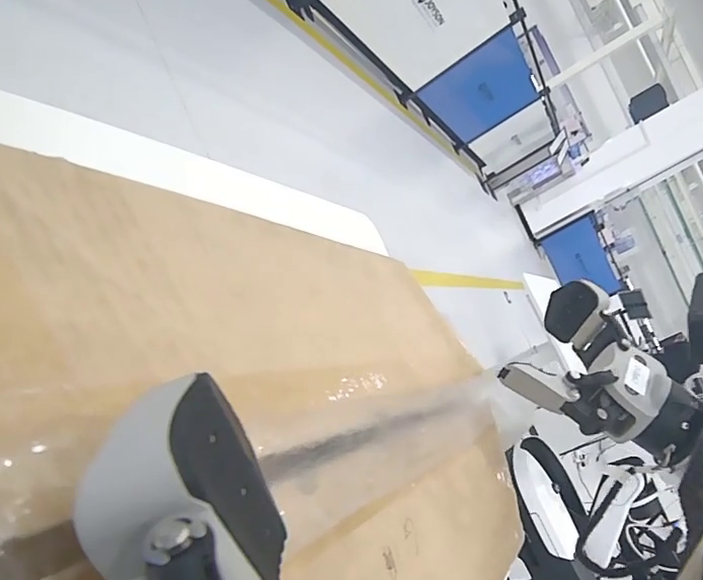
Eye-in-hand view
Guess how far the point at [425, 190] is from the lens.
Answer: ~3.81 m
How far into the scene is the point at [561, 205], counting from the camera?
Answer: ~7.10 m
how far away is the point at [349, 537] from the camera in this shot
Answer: ~0.19 m
